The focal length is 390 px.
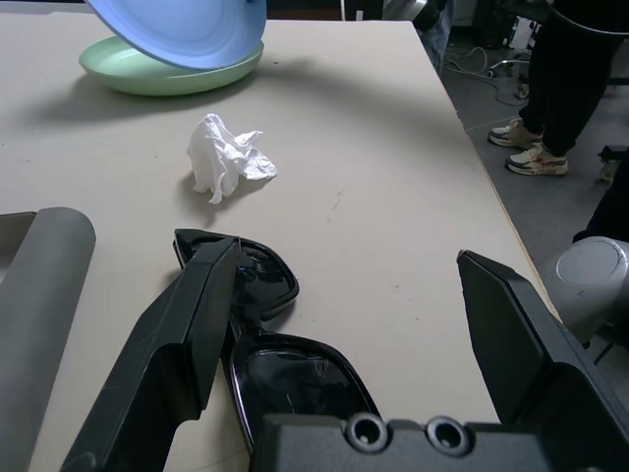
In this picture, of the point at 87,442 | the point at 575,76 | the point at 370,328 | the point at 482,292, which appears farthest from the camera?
the point at 575,76

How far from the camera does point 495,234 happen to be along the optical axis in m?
0.239

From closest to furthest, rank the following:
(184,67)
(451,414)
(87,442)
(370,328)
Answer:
(87,442) < (451,414) < (370,328) < (184,67)

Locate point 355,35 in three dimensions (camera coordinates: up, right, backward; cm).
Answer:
(29.0, 6.0, -54.9)

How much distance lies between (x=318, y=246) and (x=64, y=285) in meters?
0.132

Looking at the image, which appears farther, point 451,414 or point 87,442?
point 451,414

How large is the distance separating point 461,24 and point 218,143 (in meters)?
3.340

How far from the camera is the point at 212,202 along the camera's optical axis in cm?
24.3

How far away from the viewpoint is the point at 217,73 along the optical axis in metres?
0.379

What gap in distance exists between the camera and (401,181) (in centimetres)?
28.1

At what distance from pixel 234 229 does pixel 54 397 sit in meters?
0.124

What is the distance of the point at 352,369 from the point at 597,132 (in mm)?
2361

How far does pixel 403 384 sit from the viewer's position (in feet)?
0.544

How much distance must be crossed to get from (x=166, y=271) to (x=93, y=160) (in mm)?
150

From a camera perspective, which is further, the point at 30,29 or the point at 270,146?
the point at 30,29

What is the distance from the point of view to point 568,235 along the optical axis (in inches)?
52.97

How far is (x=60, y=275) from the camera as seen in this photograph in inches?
7.12

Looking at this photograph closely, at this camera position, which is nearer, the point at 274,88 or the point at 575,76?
the point at 274,88

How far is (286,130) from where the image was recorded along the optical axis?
34.3 cm

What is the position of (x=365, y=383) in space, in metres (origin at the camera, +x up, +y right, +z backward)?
(-0.062, 0.022, -0.166)

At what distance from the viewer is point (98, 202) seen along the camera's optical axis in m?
0.260

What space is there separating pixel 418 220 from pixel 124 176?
21.4 cm

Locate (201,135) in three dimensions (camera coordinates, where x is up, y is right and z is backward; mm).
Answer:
(67, -72, -249)
